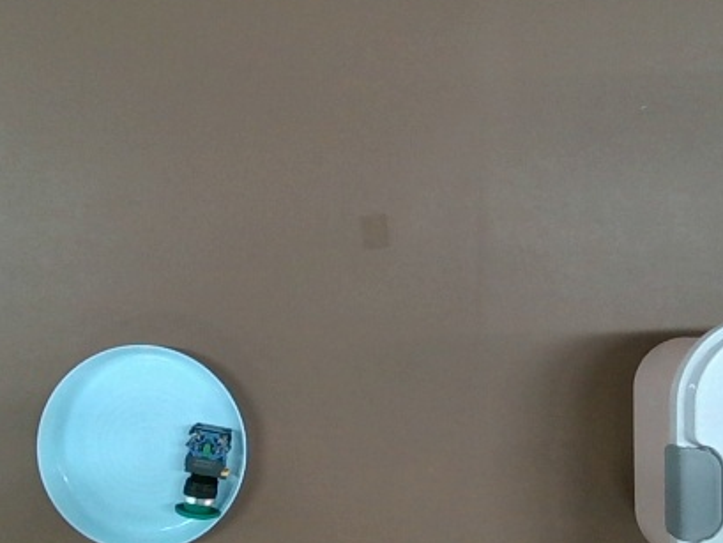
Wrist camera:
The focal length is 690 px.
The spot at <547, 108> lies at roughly 62 cm from the camera.
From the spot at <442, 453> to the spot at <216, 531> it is 22 cm.
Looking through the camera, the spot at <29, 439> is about 60 cm away.
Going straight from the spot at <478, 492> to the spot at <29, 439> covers 41 cm.
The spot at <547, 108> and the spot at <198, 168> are 31 cm apart.
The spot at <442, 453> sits 61 cm from the camera.
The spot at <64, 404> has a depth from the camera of 59 cm.
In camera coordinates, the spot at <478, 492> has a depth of 61 cm.
